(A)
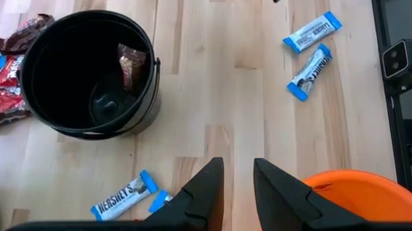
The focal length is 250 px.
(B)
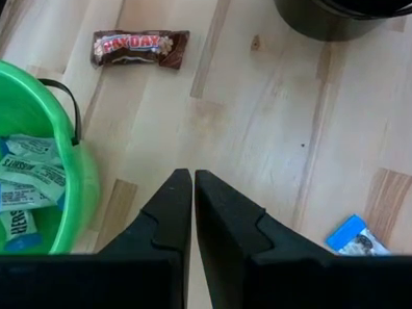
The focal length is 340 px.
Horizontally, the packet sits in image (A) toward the right.
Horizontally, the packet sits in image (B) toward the left.
